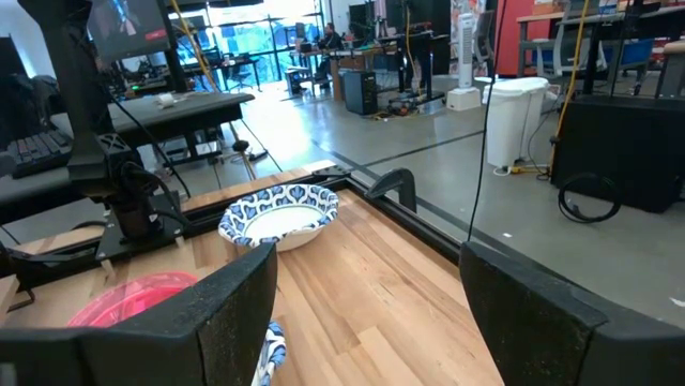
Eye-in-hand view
From where the picture was taken, the point at (581,101) is about 195.7 cm away.
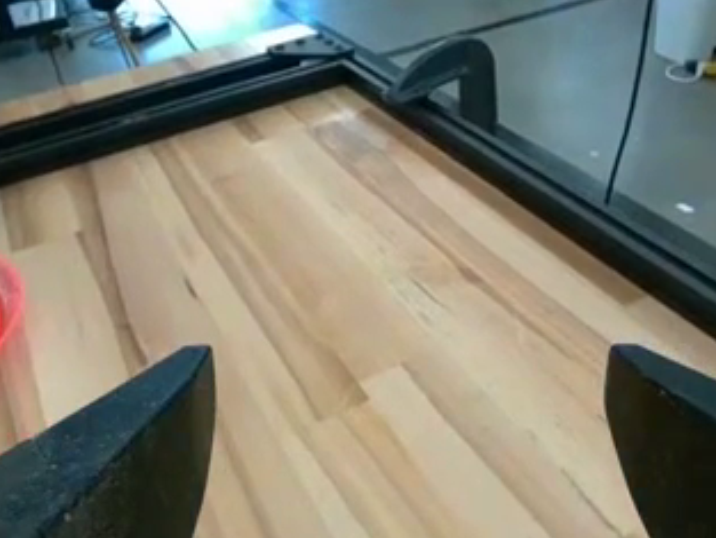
From where the picture was taken, the point at (17,220) is about 50.7 cm away.
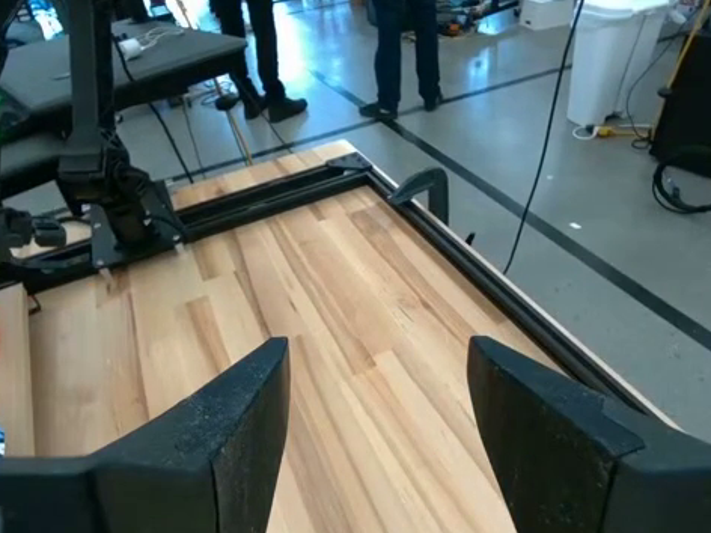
From where the picture was taken, the point at (70,338) is about 57.7 cm away.
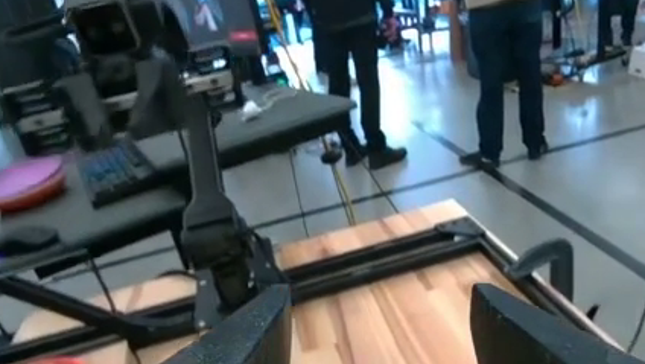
From where the picture was taken, the point at (61,29) is about 41.2 cm away.
